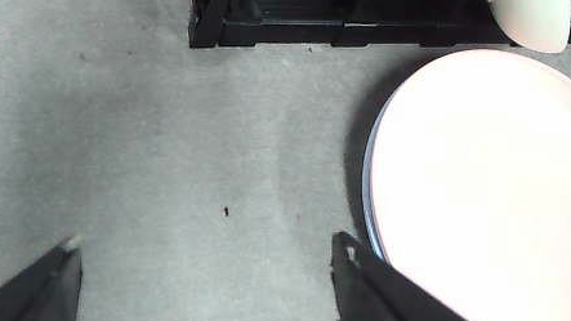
- how far is the pink plate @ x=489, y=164 away from the gripper tips
Measure in cm.
= 30.7
